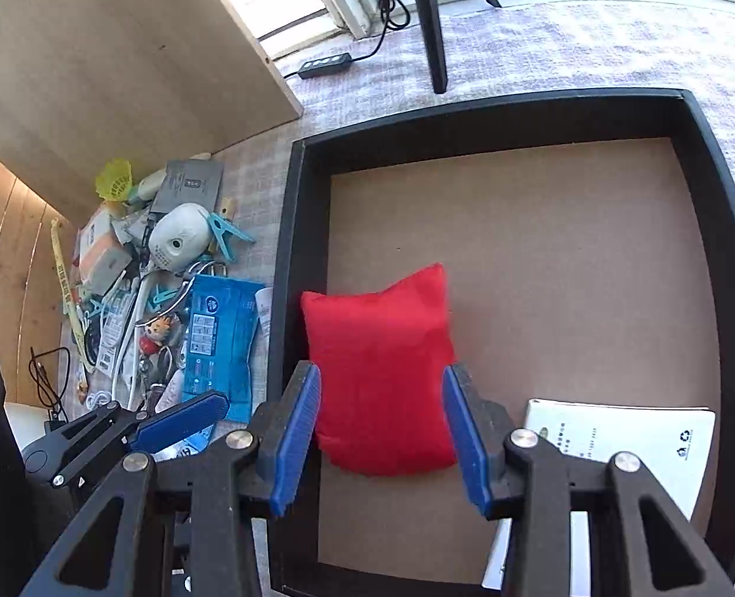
[request] Is it the spot at pixel (335, 401) or the spot at pixel (217, 124) that's farther from the camera?
[reply] spot at pixel (217, 124)
[request] Camera distance of the spot at pixel (613, 175) (centimetres)? Number only.
[reply] 20.3
[request] Estimate how far the spot at pixel (613, 175) lies from the spot at pixel (217, 124) in the physical scene. Give it in centimetres. Number only.
[reply] 36.0
[request] Need depth of the spot at pixel (512, 404) from the camera. Give it in centimetres. Number only.
[reply] 20.2
[request] How far apart, point to point, are the spot at pixel (335, 401) and the spot at pixel (282, 367) (centimetres)? Number only.
[reply] 3.8
[request] Give me the range from the camera to the spot at pixel (263, 152). Give it in centimetres. Number only.
[reply] 33.4
